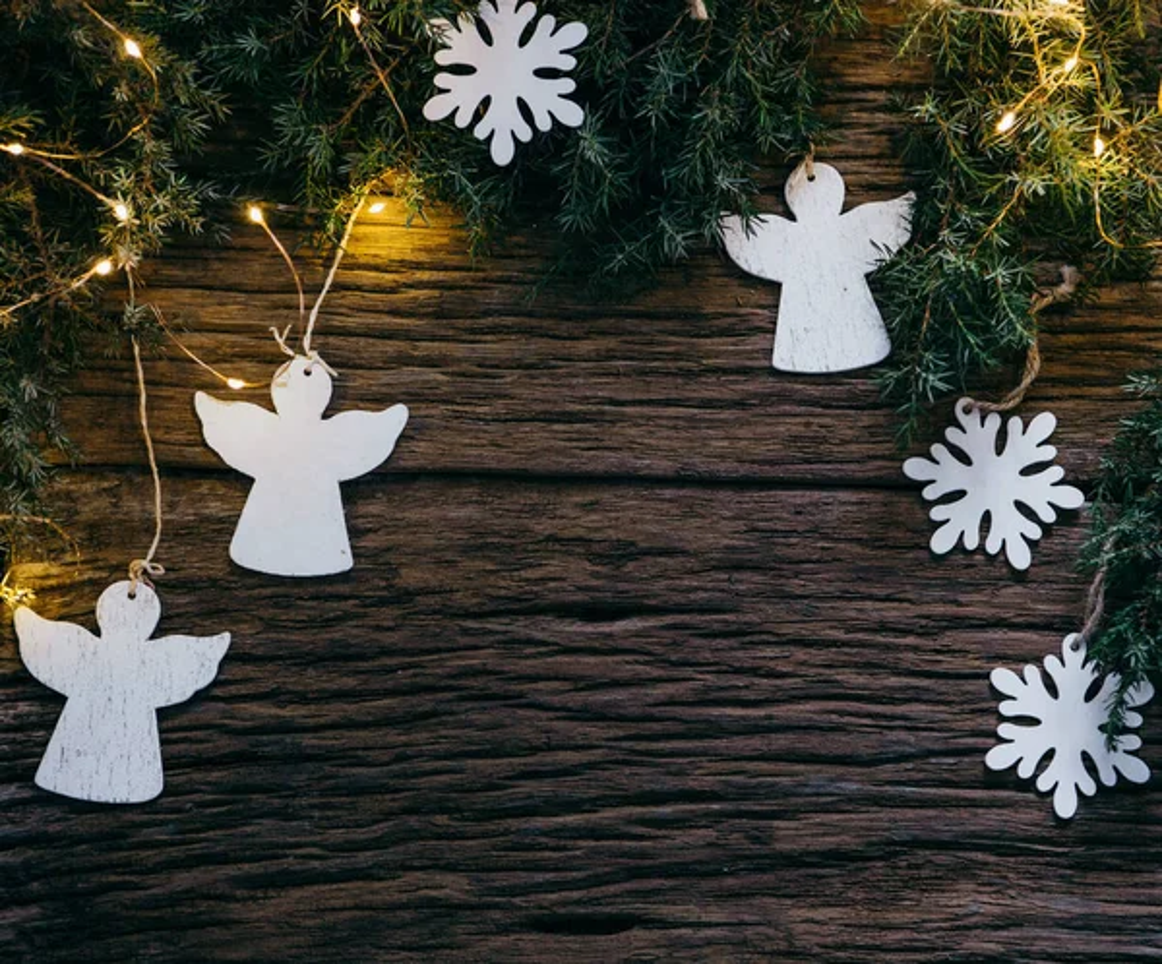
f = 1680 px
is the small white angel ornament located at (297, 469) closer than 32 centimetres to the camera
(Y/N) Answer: N.
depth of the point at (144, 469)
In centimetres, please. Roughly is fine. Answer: Its depth is about 62 centimetres.
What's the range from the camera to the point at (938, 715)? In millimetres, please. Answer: That's 625 millimetres.
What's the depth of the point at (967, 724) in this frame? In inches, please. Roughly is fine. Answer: Its depth is about 25 inches.
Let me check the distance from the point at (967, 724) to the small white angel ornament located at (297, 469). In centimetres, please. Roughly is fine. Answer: Best guess: 27 centimetres.
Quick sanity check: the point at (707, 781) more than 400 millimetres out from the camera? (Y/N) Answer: Y.
